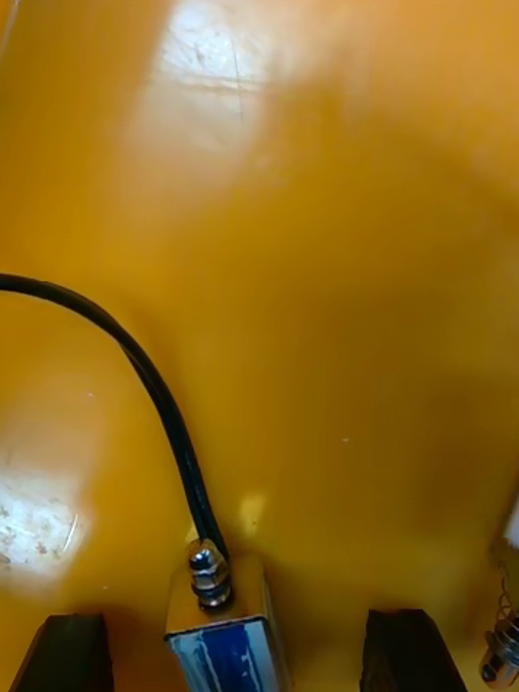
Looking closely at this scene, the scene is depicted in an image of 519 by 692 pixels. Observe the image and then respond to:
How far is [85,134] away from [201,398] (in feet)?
0.135

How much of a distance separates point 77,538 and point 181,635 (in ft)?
0.082

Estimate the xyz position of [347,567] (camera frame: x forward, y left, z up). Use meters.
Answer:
(0.096, -0.015, -0.037)

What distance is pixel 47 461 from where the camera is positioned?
0.303 feet

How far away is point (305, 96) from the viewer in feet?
0.249

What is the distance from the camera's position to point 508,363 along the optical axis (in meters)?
0.085

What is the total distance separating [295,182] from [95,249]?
3.0 cm

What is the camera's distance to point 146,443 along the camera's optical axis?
0.298 feet

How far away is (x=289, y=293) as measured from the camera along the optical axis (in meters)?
0.083

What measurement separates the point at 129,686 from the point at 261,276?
0.082m

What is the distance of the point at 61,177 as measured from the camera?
80 mm

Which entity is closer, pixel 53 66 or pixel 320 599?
pixel 53 66

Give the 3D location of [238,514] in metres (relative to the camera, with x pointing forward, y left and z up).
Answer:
(0.094, 0.004, -0.028)

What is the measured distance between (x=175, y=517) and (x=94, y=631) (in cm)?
2.4

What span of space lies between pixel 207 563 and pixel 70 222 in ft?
0.181

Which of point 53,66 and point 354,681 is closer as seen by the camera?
point 53,66

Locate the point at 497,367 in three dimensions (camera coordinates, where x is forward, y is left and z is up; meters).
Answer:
(0.085, -0.035, -0.003)

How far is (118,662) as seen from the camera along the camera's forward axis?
104mm

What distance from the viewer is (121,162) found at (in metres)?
0.079

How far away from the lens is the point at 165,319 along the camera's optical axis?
8.5 centimetres
